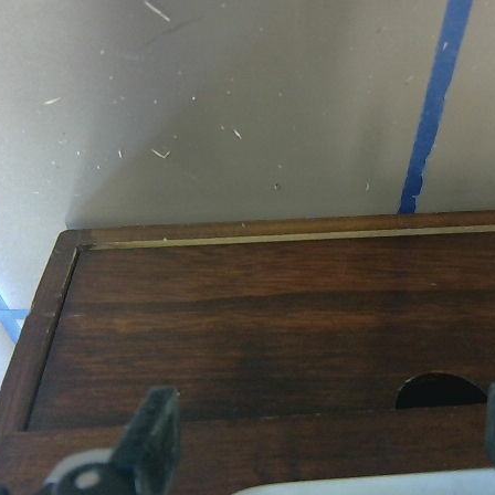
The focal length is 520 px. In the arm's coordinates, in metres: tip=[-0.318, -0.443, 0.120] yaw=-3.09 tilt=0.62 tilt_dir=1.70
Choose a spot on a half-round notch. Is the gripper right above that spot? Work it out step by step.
Half-round notch: at (441, 390)
Going straight down, the gripper lands at: (307, 150)
Gap right in the picture ≈ 0.047 m
Gap up in the picture ≈ -0.043 m
Picture right, in the arm's axes = (cos(yaw), sin(yaw)) = (cos(-3.09), sin(-3.09)) = (-0.999, -0.052)
Picture up, in the arm's axes = (-sin(yaw), cos(yaw)) = (0.052, -0.999)
Move = gap right × picture right + gap up × picture up = 0.047 × (-0.999, -0.052) + (-0.043) × (0.052, -0.999) = (-0.049, 0.041) m
Target = tip + move = (-0.318, -0.443) + (-0.049, 0.041) = (-0.367, -0.402) m
Distance to move = √((-0.049)² + 0.041²) = 0.064 m
Lined up (within 0.02 m)? 0.064 ≥ 0.02, so no
